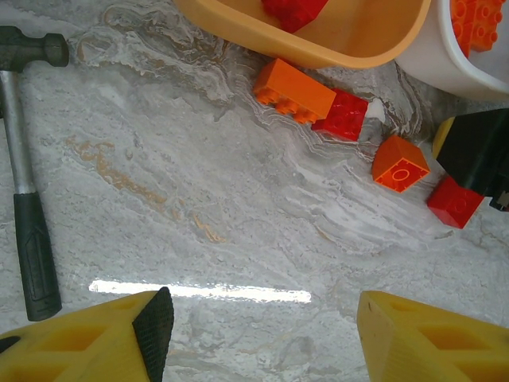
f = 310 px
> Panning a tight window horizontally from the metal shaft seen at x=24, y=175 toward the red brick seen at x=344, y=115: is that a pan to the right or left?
right
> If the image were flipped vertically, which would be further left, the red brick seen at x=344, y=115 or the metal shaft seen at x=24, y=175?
the metal shaft
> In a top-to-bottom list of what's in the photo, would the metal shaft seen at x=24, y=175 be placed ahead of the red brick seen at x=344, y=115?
no
